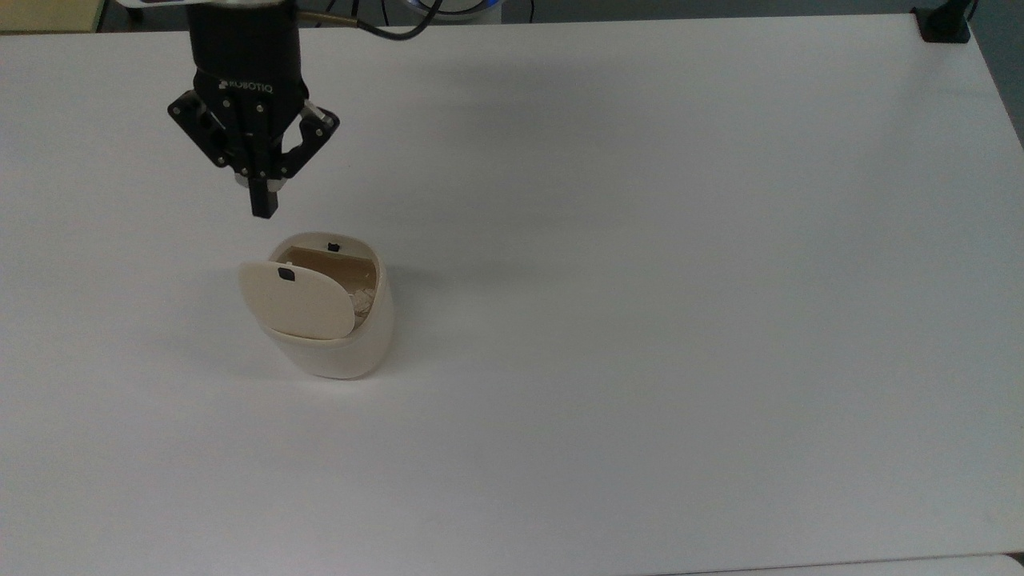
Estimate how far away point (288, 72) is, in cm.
51.1
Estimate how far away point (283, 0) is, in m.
0.491
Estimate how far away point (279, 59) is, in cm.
49.9
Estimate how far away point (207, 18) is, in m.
0.470
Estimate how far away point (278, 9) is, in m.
0.509
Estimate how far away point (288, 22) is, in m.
0.492
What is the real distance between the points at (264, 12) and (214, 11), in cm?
3.3
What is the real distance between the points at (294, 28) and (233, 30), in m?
0.046
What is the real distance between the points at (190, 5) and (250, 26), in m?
0.046
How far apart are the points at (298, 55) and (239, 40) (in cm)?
4.9
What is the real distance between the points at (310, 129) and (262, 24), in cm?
8.9
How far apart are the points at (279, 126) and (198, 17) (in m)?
0.094
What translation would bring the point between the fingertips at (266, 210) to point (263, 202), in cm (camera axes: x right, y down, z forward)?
0.4, -0.5, -1.8
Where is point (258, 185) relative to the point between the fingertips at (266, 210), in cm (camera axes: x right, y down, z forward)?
0.4, -1.7, -2.8
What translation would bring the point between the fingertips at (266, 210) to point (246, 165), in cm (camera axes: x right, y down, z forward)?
-0.2, -3.1, -3.9
